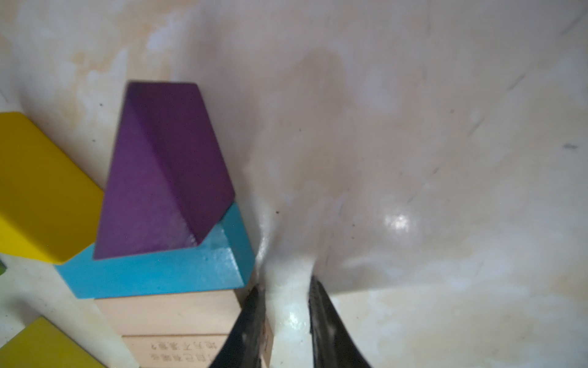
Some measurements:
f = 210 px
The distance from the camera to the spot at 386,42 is six centimetres.
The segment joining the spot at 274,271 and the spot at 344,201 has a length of five centimetres.
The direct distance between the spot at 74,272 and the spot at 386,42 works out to fifteen centimetres.
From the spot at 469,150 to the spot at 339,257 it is six centimetres.
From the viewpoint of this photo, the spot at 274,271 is ten centimetres away.
